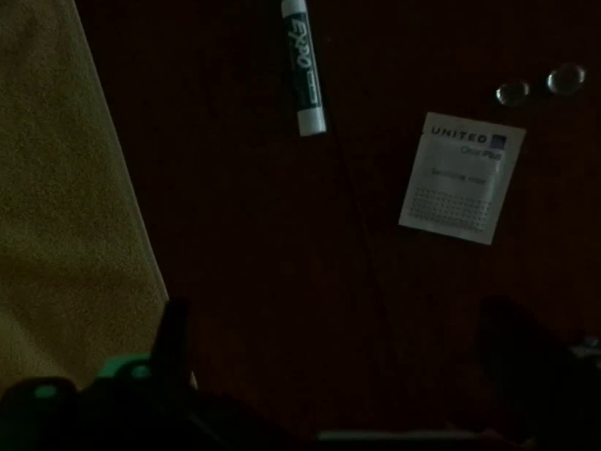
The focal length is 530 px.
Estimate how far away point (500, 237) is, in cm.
37.0
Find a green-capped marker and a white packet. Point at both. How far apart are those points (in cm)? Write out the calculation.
Green-capped marker: at (310, 111), depth ≈ 37.8 cm
White packet: at (469, 149), depth ≈ 36.6 cm
Difference in the image plane ≈ 11.1 cm
Depth difference = 37.8 - 36.6 = 1.2 cm
Distance = √(difference in the image plane² + depth difference²) = √(11.1² + 1.2²) = 11.2 cm
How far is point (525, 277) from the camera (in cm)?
36.9
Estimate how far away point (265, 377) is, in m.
0.435
